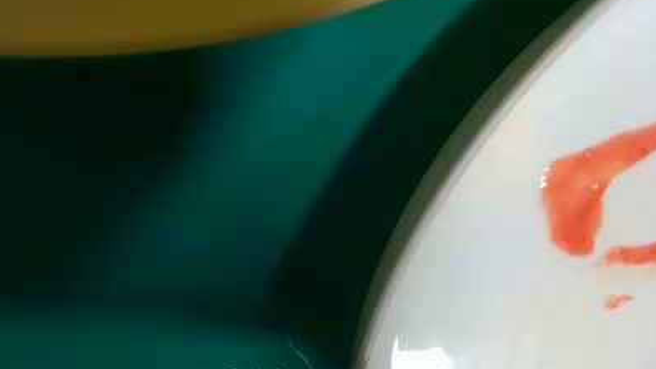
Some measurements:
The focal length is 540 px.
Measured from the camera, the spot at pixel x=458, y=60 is 9 cm away.
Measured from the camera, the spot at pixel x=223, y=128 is 8 cm away.
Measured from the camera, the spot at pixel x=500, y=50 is 9 cm away.
